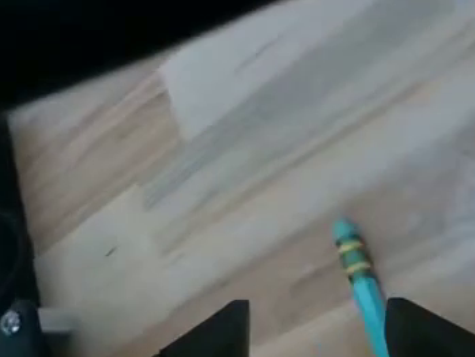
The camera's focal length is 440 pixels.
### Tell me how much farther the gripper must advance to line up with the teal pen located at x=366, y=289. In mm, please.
25mm

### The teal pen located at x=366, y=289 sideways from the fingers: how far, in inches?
right: 0.6in

